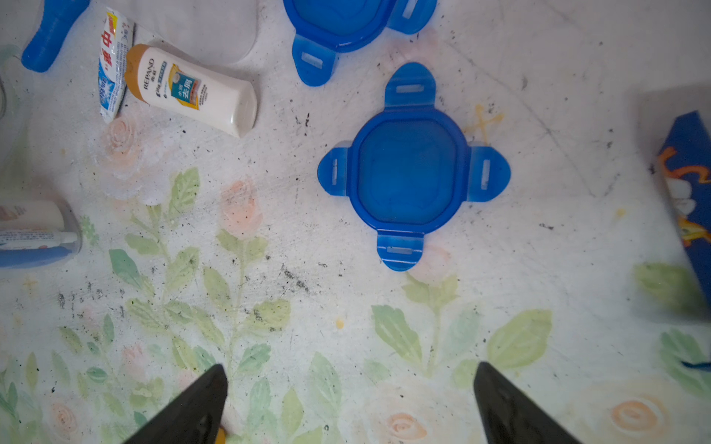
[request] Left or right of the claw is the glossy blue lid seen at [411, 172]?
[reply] Right for the glossy blue lid seen at [411, 172].
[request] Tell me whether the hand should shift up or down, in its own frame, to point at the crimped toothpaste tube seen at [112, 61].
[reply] To aim directly at the crimped toothpaste tube seen at [112, 61], the end effector must shift, in its own frame, up.
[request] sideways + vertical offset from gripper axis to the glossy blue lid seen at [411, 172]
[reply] To center the glossy blue lid seen at [411, 172] on the tool axis, the gripper moves 0.044 metres right and 0.044 metres up.
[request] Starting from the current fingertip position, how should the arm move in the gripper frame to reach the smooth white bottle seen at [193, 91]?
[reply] You'd move 0.120 metres left, 0.093 metres up and 0.151 metres forward.
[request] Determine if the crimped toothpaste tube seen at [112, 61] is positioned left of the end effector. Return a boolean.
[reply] True
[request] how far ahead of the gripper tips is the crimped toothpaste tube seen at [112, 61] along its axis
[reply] Roughly 0.202 metres ahead of the tips.
